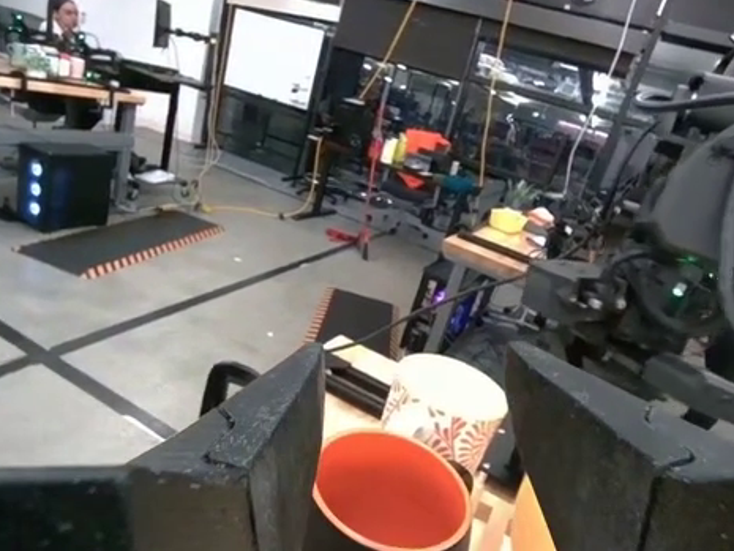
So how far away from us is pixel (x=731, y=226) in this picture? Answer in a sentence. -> The depth is 0.26m.
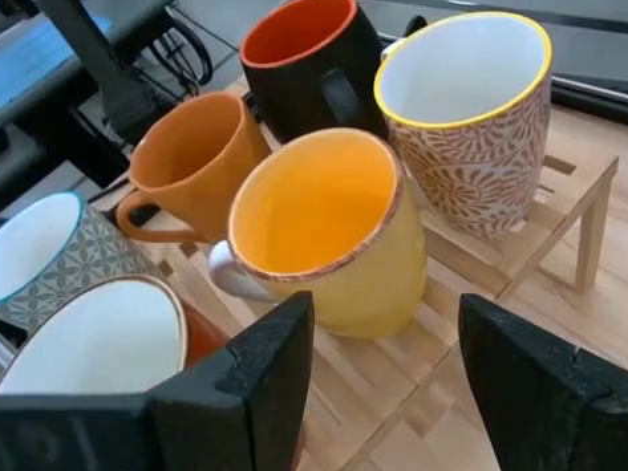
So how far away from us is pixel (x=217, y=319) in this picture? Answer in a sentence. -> The depth is 0.33m.
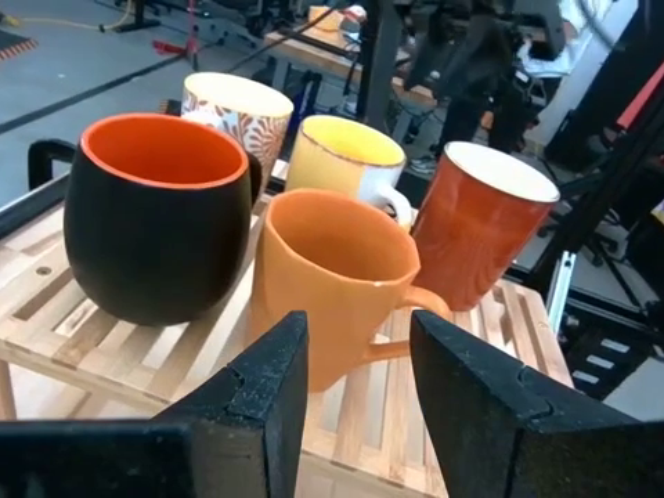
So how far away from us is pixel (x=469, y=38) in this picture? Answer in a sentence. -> The depth is 0.42m.
